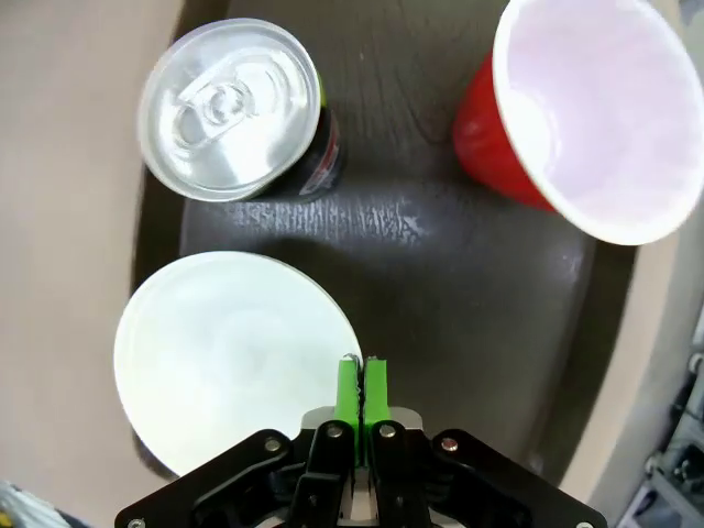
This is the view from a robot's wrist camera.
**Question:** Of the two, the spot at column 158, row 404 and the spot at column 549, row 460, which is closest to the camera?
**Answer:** spot at column 158, row 404

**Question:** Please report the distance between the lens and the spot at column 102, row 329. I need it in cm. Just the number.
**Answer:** 22.9

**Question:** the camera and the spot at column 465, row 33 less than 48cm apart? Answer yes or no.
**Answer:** yes

